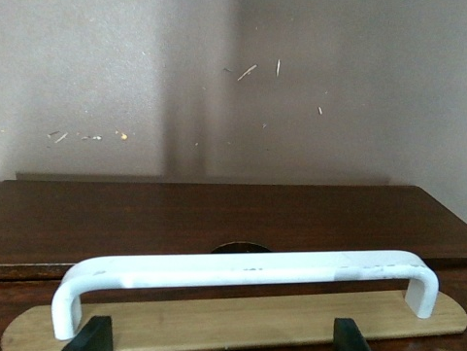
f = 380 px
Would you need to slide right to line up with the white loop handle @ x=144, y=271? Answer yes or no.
no

